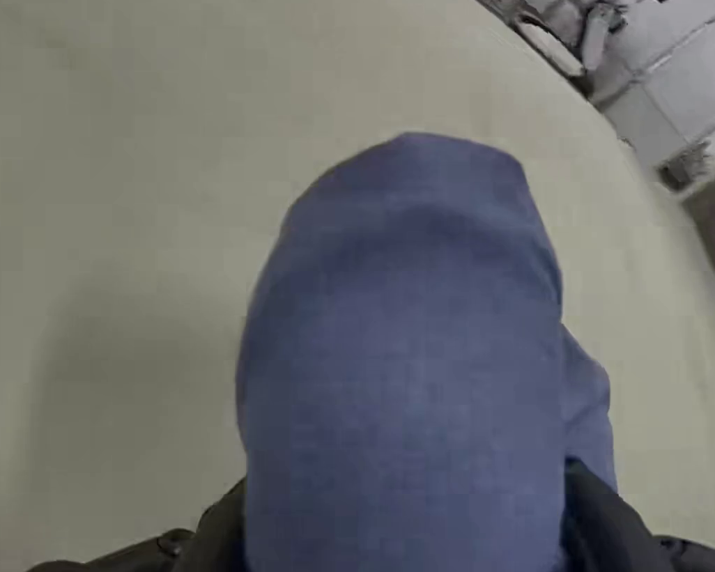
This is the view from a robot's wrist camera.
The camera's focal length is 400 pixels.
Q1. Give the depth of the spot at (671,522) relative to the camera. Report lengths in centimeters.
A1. about 24.7 centimeters

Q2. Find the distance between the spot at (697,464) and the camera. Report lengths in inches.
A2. about 12.7 inches

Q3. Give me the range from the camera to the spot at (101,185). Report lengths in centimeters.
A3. about 15.0 centimeters

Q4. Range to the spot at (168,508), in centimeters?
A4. about 11.4 centimeters

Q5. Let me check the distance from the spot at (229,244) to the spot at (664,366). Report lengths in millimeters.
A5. about 477 millimeters

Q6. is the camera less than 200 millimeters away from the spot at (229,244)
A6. yes

